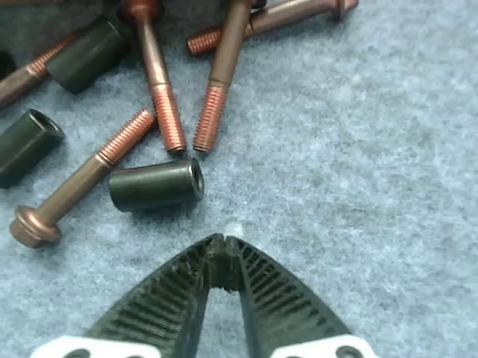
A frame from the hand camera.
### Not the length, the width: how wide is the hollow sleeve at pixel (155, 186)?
roughly 1.7 centimeters

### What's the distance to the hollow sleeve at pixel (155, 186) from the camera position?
roughly 13.1 centimeters

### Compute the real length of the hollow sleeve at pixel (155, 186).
roughly 3.7 centimeters

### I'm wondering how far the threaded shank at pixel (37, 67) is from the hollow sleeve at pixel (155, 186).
roughly 8.4 centimeters

